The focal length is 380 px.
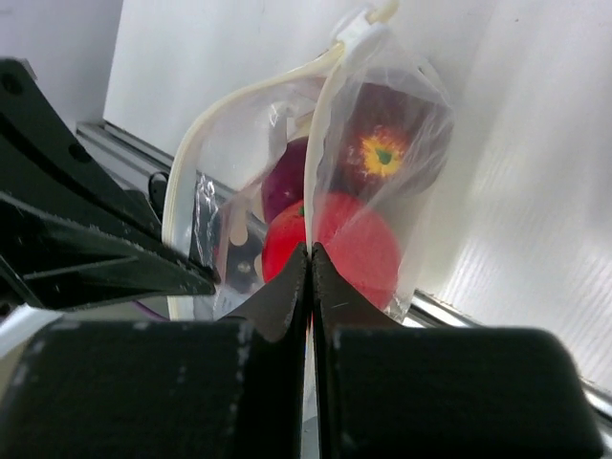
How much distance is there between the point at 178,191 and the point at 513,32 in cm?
29.4

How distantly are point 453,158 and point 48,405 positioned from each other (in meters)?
0.341

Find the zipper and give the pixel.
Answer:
[229, 99]

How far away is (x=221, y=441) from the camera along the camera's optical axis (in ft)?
0.102

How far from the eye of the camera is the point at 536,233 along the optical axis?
0.302 meters

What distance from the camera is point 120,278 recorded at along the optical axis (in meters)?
0.185

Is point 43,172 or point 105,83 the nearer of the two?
point 43,172

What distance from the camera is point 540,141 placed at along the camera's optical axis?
29.6cm

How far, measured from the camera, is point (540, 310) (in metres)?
0.306

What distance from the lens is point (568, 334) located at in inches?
11.70

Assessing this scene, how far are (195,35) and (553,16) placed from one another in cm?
38.2

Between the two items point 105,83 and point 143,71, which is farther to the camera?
point 105,83

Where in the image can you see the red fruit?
(359,253)

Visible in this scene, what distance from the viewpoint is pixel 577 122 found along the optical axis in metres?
0.284

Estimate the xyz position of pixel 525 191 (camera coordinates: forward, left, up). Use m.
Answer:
(0.304, -0.177, 0.033)

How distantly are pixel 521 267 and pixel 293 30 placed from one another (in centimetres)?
32.4

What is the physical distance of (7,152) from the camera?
151 millimetres

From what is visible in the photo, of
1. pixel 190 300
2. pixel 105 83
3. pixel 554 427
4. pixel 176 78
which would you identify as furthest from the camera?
pixel 105 83

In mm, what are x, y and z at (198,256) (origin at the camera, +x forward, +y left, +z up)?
(193, 58, -13)
